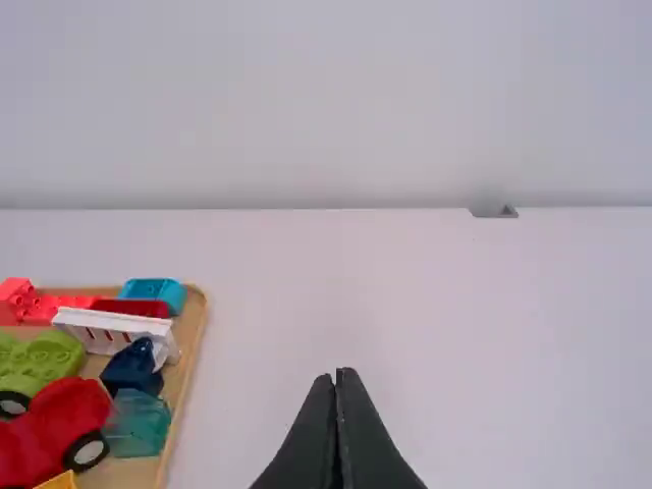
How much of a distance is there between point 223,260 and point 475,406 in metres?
0.300

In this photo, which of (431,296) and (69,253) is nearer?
(431,296)

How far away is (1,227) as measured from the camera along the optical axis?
50.6 cm

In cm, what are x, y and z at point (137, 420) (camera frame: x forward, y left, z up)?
(26.6, 13.3, -11.6)

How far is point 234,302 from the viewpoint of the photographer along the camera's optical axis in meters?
0.397

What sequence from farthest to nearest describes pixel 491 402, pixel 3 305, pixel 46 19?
pixel 46 19 → pixel 3 305 → pixel 491 402

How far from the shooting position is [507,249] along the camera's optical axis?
19.08 inches

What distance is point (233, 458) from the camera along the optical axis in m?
0.267

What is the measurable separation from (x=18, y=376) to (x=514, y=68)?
0.598 meters

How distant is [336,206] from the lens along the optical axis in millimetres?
589

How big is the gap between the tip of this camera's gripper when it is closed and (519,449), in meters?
0.245

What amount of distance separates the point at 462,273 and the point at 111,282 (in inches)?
14.93

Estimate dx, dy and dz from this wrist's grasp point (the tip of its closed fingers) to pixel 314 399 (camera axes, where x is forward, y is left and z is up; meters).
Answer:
(-0.018, 0.004, 0.005)

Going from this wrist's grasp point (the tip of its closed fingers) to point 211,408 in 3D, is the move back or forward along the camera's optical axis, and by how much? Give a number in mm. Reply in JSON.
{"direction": "forward", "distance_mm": 203}

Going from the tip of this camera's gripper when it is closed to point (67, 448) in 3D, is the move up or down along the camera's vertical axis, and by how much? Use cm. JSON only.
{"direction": "down", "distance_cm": 8.8}

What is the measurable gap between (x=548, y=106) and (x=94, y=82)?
1.917 feet

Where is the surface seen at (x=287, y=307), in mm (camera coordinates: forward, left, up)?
(392, 46, -58)

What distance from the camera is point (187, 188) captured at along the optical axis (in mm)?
565

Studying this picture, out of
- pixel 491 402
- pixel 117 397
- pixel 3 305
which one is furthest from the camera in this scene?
pixel 3 305

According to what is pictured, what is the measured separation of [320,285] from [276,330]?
0.252 feet

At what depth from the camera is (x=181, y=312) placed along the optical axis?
1.236 feet

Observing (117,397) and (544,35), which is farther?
(544,35)

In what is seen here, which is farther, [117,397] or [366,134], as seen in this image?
[366,134]

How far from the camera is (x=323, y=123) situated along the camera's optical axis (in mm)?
526

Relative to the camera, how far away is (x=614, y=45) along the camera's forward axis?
19.34 inches

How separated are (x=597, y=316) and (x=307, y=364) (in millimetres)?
288

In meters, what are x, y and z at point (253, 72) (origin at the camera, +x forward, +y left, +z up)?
(0.489, 0.101, 0.217)
